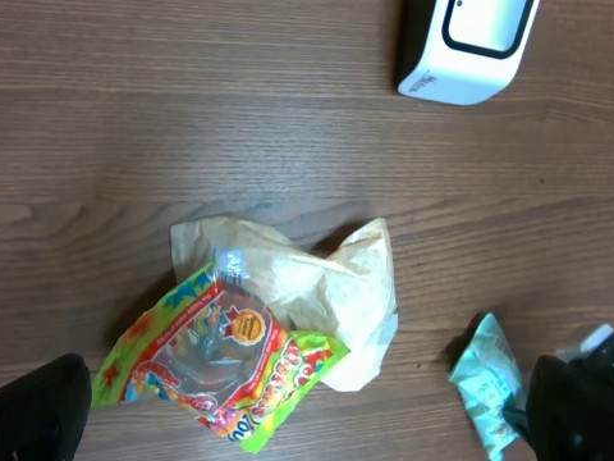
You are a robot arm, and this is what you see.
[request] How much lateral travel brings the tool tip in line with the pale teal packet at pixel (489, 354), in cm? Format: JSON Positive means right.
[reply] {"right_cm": 17.8}
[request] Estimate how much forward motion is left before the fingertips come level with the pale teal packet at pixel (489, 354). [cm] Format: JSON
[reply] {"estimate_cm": 23.2}
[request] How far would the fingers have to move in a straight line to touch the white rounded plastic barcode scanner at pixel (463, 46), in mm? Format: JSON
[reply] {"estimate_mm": 324}
